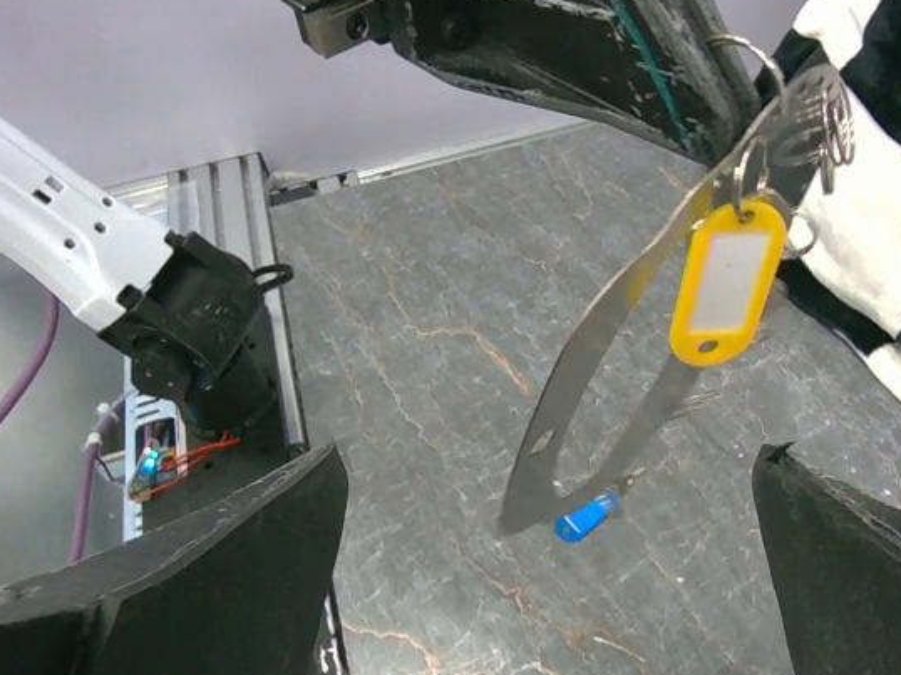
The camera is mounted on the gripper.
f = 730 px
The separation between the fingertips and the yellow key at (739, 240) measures 6.5cm.
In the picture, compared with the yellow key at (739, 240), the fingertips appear lower.
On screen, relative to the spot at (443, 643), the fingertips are higher.
